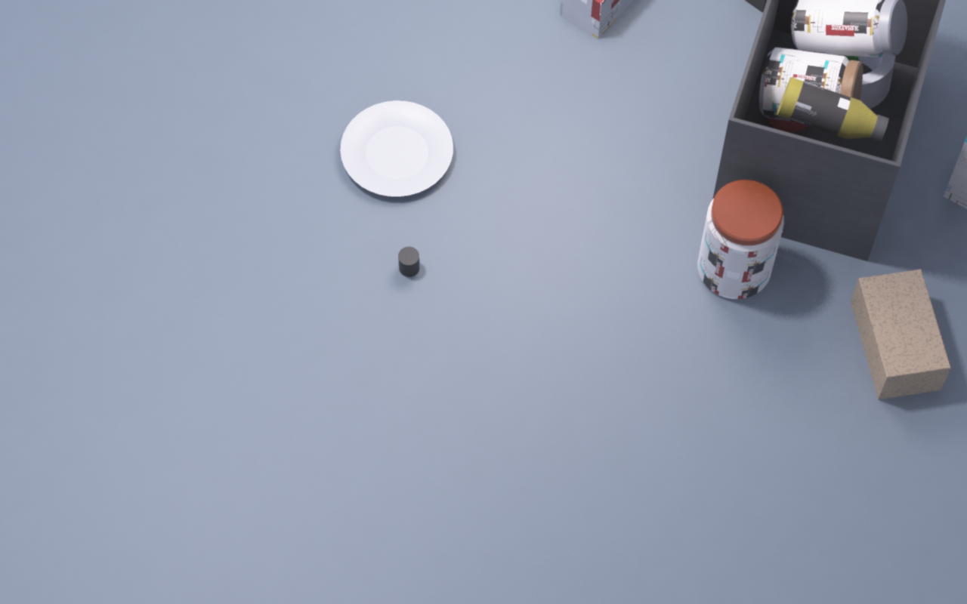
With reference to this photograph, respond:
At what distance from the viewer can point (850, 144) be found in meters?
2.667

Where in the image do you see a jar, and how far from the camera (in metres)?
(850,26), 2.524 metres

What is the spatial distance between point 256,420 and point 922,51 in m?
0.960

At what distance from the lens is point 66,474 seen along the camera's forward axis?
2.452m

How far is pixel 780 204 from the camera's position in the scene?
96.99 inches

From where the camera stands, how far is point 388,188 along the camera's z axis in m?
2.622

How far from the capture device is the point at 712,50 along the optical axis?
2736 mm

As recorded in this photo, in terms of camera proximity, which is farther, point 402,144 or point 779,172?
point 402,144

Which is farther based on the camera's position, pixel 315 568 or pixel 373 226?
pixel 373 226

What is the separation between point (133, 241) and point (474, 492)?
53.3cm

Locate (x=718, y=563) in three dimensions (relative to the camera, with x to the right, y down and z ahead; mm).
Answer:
(265, 296, 2407)

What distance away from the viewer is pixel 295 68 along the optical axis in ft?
8.919

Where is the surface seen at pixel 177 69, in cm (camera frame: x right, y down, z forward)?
(-39.0, -29.8, 271.7)

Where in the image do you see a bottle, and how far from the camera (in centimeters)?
(830, 112), 245.7 centimeters

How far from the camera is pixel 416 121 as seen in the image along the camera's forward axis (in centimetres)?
267.1

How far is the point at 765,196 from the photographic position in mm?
2468

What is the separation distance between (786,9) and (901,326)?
469 millimetres

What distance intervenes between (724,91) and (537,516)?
0.631m
